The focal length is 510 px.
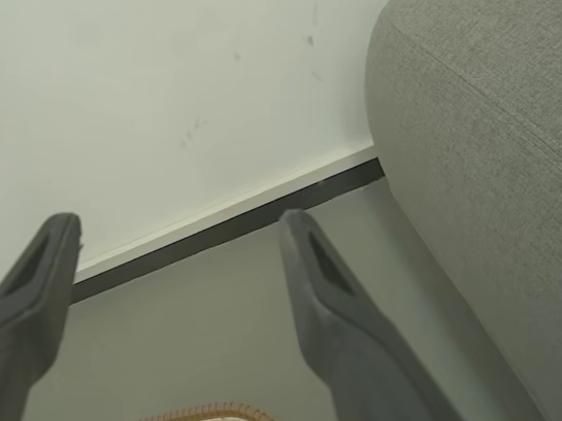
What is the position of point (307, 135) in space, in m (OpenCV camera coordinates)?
(0.036, -0.107, 0.727)

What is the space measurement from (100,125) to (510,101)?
1.649 ft

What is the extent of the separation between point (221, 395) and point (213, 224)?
25.8 cm

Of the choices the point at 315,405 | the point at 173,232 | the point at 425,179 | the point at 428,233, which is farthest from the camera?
the point at 173,232

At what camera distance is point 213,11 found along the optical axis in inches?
23.52

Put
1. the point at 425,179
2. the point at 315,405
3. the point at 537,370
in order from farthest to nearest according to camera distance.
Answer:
1. the point at 315,405
2. the point at 425,179
3. the point at 537,370

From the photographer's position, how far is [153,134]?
2.210 ft

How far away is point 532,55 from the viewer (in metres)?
0.332

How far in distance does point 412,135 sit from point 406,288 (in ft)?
0.892

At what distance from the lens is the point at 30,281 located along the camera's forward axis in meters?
0.086

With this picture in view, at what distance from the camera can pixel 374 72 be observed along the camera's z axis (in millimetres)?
498

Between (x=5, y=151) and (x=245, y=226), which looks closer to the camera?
(x=5, y=151)

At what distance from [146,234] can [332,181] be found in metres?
0.301

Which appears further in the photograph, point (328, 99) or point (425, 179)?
point (328, 99)

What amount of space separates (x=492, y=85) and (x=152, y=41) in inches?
16.14

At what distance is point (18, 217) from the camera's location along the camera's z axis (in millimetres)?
707

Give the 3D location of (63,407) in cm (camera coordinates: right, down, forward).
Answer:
(-31.9, 29.3, 68.8)

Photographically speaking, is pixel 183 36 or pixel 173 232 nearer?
pixel 183 36

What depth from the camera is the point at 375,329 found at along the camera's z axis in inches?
3.24

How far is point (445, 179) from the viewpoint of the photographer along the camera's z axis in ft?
1.307

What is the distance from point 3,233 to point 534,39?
71.5 centimetres

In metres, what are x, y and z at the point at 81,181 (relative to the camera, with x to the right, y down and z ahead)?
(-0.291, -0.043, 0.695)

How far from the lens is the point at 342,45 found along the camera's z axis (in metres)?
0.658
